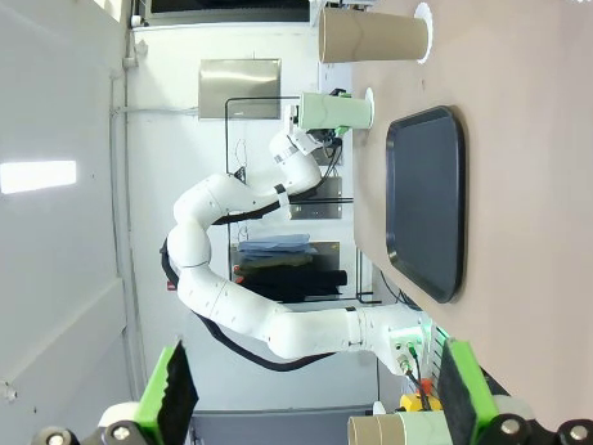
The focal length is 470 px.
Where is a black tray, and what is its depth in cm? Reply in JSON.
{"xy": [425, 143], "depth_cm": 67.1}
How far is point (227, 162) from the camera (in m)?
4.374
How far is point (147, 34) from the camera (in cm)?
421.6
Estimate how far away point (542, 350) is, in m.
0.383
